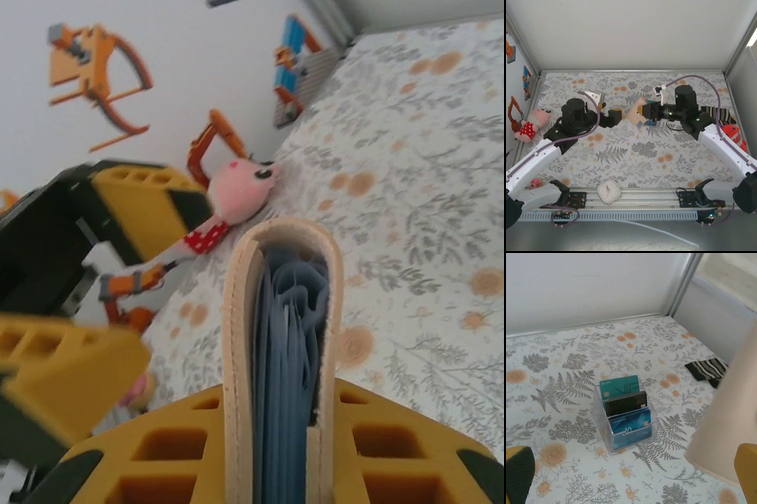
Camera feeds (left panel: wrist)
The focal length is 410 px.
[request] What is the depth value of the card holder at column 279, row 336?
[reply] around 6.7 cm
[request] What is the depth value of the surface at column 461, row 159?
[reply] around 44.3 cm
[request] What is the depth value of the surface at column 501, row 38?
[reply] around 49.1 cm
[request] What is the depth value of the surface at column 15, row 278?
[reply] around 20.6 cm
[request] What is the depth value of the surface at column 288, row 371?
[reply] around 6.5 cm
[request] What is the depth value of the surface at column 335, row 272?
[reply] around 6.7 cm
